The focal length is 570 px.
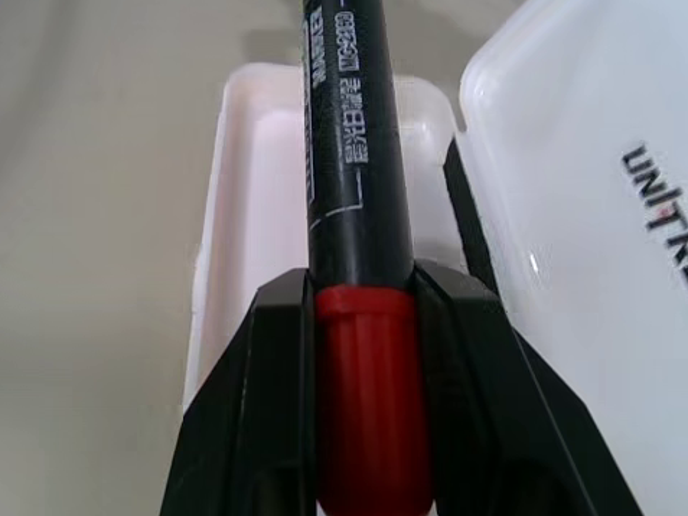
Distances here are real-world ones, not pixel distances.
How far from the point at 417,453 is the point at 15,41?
0.273 meters

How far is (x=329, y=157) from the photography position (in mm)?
102

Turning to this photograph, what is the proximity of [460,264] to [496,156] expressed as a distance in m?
0.042

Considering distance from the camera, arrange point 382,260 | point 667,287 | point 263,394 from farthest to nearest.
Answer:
point 667,287
point 382,260
point 263,394

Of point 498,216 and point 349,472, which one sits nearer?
point 349,472

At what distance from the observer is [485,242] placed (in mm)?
202

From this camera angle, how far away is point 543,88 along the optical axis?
0.195 meters

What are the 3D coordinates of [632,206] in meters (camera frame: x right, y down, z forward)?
(0.077, -0.014, 0.155)

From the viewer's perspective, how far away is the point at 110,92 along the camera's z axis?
9.48 inches

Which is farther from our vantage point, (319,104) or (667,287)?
(667,287)

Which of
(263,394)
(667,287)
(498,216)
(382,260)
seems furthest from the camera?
(498,216)

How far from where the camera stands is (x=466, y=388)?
6.6 cm

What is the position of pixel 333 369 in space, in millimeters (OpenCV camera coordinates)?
(-2, 16, 80)

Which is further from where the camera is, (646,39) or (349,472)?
(646,39)

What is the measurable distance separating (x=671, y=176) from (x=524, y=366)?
10.6cm

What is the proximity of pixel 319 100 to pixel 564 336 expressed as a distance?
0.105 metres

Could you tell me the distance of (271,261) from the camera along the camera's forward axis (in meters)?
0.196

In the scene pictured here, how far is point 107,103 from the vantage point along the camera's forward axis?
0.777 feet

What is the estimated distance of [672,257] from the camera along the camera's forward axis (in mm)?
143

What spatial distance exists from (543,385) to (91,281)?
157 mm

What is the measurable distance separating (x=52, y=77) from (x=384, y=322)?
8.98 inches

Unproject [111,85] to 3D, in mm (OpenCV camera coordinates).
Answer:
(-104, -77, 244)

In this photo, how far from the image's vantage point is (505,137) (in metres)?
0.208
